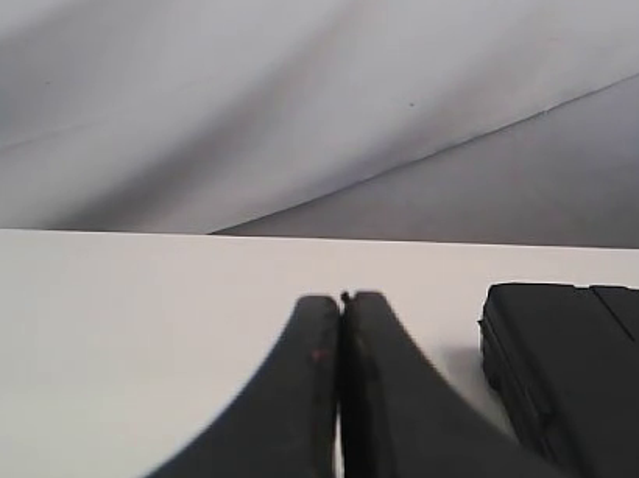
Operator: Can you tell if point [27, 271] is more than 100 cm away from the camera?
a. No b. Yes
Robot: a
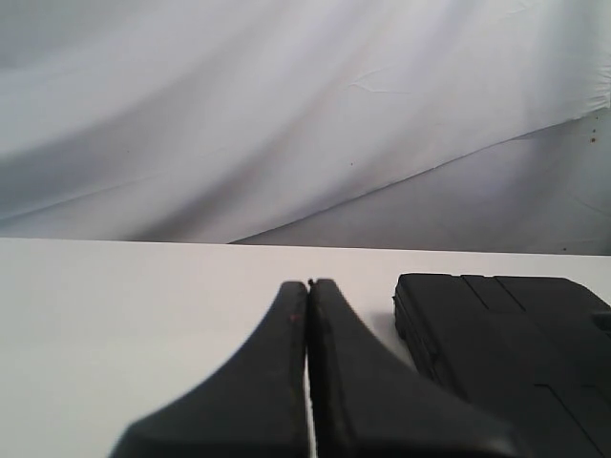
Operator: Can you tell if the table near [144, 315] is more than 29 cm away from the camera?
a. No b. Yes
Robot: b
